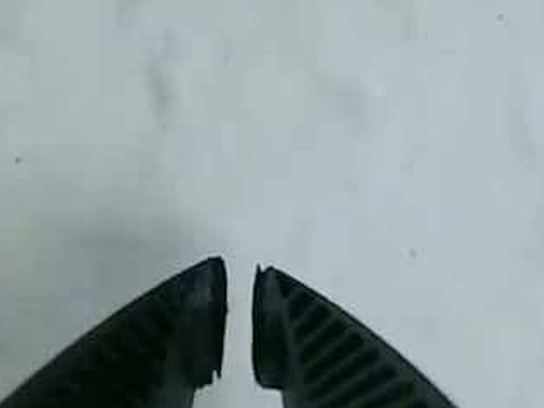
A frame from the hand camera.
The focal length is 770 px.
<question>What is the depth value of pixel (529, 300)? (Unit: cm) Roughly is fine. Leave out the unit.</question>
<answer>15</answer>
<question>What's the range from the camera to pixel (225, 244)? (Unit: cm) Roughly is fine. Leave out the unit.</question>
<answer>15</answer>
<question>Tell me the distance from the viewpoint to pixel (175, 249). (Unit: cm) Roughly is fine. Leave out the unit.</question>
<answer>15</answer>
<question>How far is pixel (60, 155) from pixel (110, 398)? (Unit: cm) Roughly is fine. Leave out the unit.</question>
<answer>6</answer>
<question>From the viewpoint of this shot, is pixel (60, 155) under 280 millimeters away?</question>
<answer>yes</answer>
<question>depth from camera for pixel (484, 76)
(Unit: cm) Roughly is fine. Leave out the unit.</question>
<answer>15</answer>
